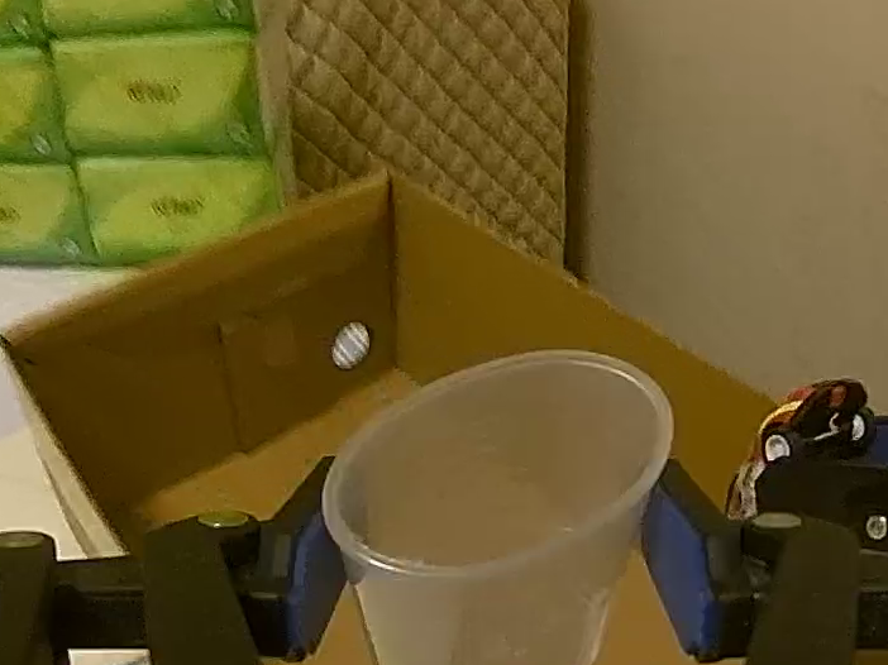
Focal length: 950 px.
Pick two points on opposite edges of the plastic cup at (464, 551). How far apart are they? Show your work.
Physical size ≈ 4.3 cm
Edge pixels: (354, 588), (650, 491)
Apparent size = √((650 − 354)² + (588 − 491)²) = 311 px
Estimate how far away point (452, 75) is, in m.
0.857
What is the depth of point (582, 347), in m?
0.404
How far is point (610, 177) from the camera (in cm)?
105.9
